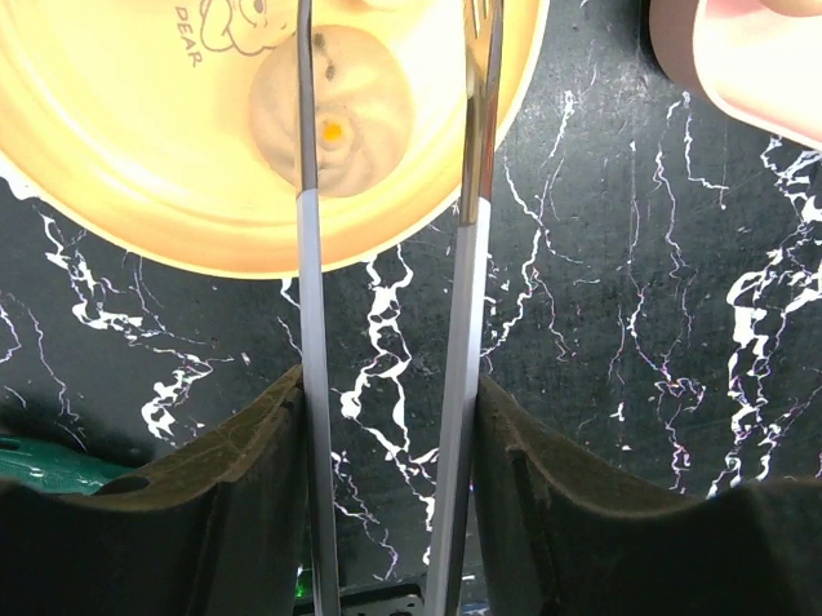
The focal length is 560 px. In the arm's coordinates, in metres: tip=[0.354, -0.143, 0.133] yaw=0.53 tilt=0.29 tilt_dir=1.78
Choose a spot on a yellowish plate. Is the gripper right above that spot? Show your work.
Yellowish plate: pixel (100, 83)
Spot straight below the gripper: (371, 230)
Gap right in the image ≈ -0.095 m
Gap up in the image ≈ 0.055 m
Image right, in the arm's axes = (cos(yaw), sin(yaw)) = (cos(0.53), sin(0.53)) = (0.863, 0.506)
Image up, in the arm's axes = (-sin(yaw), cos(yaw)) = (-0.506, 0.863)
Move = gap right × image right + gap up × image up = -0.095 × (0.863, 0.506) + 0.055 × (-0.506, 0.863) = (-0.110, -0.001) m
Target = tip + move = (0.354, -0.143) + (-0.110, -0.001) = (0.244, -0.144) m
Distance to move = √((-0.110)² + (-0.001)²) = 0.110 m
Lined up (within 0.02 m)? 0.110 ≥ 0.02, so no
